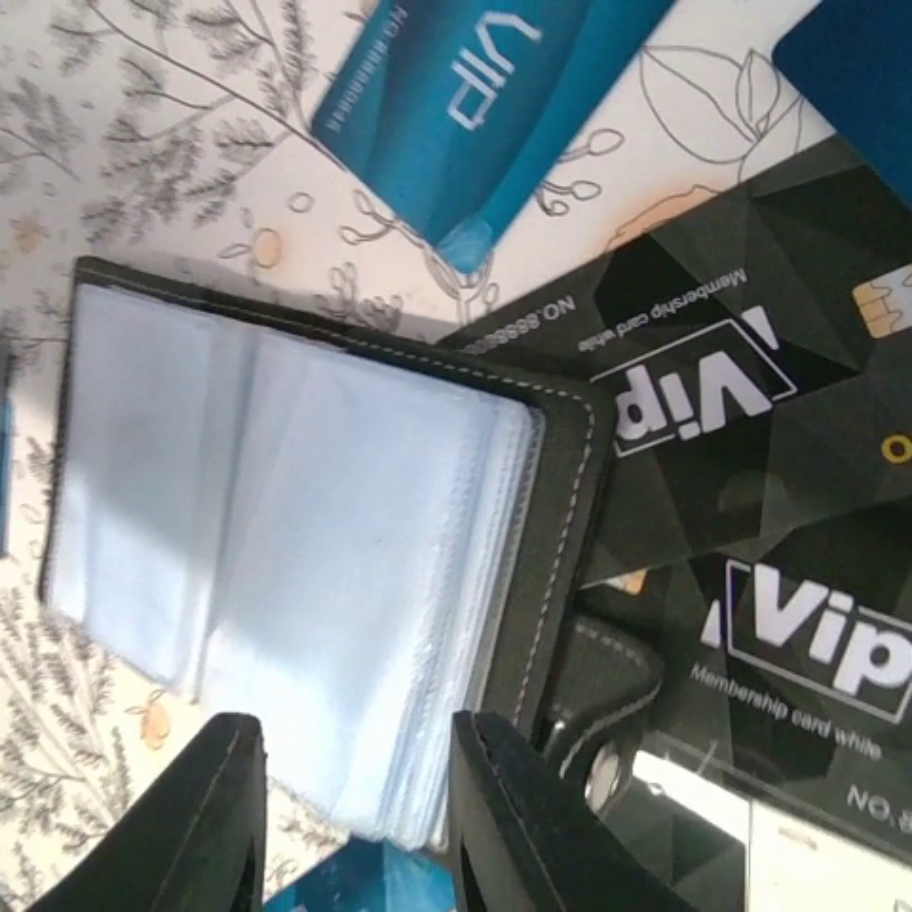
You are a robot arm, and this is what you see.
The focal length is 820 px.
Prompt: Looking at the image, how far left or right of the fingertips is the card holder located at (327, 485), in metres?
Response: Left by 0.009 m.

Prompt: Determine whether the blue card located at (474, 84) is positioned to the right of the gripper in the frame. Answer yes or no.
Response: Yes.

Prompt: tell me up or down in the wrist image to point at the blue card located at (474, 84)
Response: Up.

